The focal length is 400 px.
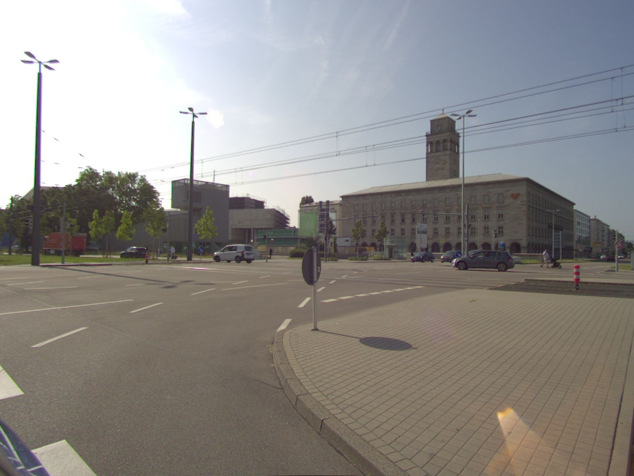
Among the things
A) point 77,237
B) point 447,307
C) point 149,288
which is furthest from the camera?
point 77,237

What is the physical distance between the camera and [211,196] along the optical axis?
73.6m

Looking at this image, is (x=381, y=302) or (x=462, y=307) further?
(x=381, y=302)

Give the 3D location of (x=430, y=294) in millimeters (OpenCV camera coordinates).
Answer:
(3480, 1683, 12145)

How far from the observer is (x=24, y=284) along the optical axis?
14.7 metres

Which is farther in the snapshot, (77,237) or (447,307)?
(77,237)

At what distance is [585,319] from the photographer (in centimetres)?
696

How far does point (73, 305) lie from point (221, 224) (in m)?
66.7

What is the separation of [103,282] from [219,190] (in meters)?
61.1

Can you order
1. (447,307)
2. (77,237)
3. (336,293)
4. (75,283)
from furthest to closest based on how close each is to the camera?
1. (77,237)
2. (75,283)
3. (336,293)
4. (447,307)

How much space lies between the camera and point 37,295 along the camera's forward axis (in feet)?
38.0

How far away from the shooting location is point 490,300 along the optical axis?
9541mm

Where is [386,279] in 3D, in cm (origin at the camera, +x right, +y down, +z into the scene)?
(325, 186, 1832)

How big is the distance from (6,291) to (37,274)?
8.25 m

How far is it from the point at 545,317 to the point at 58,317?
967 cm

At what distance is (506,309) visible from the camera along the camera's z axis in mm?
8067

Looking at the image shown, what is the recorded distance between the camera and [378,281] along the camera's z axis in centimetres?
1731

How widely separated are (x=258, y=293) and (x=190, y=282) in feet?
15.5

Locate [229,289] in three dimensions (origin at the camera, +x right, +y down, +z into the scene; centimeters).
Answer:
(-298, 169, 1342)

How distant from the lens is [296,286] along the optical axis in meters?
14.5

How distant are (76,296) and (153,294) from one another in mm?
2060

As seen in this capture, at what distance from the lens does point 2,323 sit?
24.8 ft

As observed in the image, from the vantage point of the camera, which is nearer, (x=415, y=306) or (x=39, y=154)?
(x=415, y=306)
